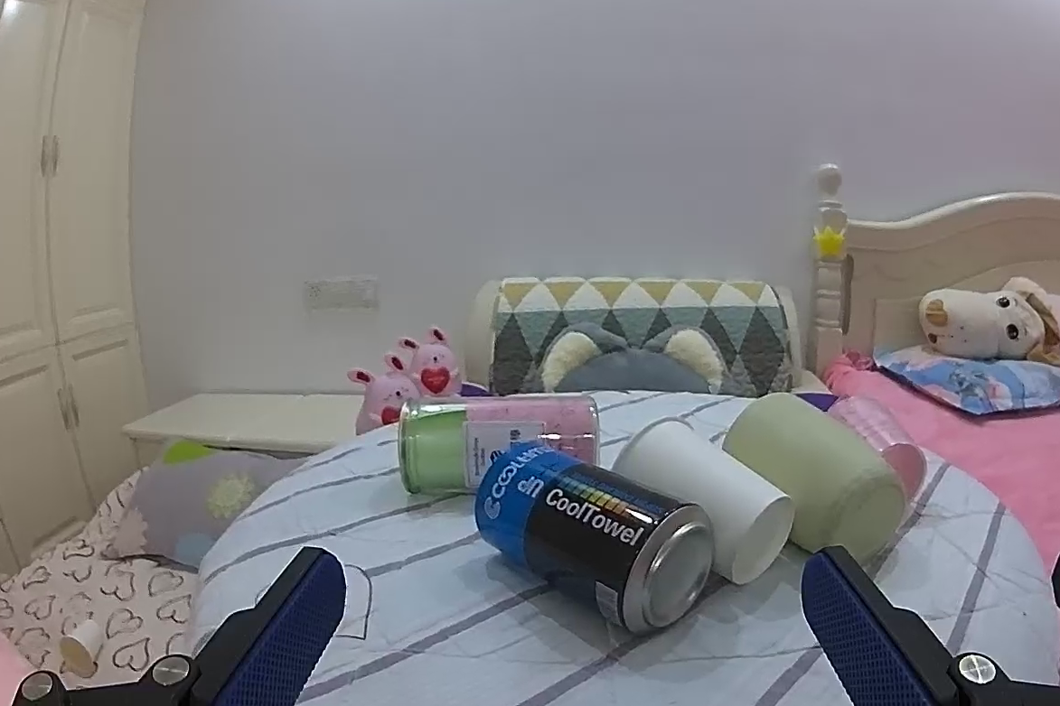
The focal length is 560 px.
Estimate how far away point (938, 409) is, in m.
0.94
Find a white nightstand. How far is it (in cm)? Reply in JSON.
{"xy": [288, 425], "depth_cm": 127.4}
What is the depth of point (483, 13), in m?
1.20
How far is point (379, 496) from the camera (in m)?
0.37
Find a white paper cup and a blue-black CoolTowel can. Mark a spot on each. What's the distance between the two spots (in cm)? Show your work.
White paper cup: at (750, 515), depth ≈ 24.9 cm
Blue-black CoolTowel can: at (629, 552), depth ≈ 21.6 cm
Difference across the image ≈ 6.2 cm
Depth difference = 24.9 - 21.6 = 3.3 cm
Total distance = sqrt(difference across the image^2 + depth difference^2) = sqrt(6.2^2 + 3.3^2) = 7.0 cm
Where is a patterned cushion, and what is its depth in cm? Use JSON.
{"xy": [740, 315], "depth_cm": 117.8}
